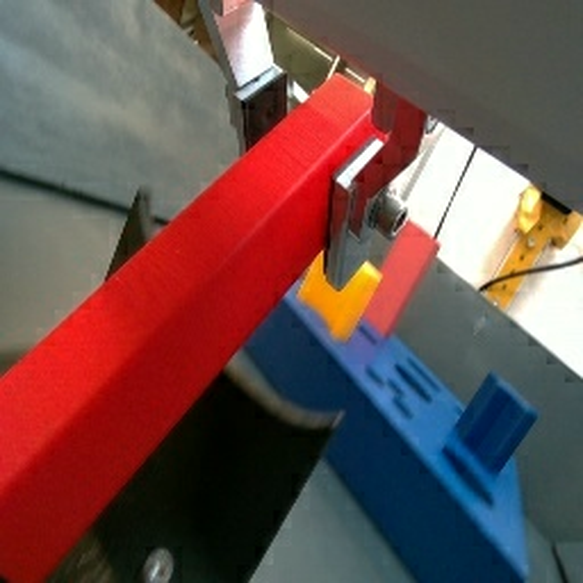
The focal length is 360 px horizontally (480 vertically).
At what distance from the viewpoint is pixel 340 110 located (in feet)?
0.406

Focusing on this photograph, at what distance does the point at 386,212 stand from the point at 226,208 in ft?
0.169

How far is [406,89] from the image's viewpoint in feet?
0.232

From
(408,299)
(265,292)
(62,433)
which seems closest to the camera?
(62,433)

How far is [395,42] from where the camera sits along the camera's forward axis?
0.221 feet

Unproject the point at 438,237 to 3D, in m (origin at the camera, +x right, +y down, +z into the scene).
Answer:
(0.269, -0.070, 0.622)

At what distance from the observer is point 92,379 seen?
3.32 inches

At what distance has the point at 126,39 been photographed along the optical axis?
374 millimetres

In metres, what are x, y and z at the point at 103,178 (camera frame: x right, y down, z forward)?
(-0.168, -0.078, 0.326)

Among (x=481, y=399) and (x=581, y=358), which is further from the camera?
(x=581, y=358)

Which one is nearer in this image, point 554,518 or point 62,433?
point 62,433

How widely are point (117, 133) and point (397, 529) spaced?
0.353m

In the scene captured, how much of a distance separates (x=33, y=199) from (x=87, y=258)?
59 millimetres

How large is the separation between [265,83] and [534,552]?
1.492 ft

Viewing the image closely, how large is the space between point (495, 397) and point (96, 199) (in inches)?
14.44

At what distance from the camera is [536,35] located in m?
0.052

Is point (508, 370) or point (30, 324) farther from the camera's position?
point (508, 370)

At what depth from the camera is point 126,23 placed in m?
0.377

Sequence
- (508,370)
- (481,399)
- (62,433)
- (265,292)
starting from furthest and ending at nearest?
1. (508,370)
2. (481,399)
3. (265,292)
4. (62,433)

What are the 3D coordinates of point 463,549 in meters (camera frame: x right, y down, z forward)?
(0.106, 0.115, 0.208)

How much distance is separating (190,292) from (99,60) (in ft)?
1.097

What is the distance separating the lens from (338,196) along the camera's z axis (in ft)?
0.372

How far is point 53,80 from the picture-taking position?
0.296 meters
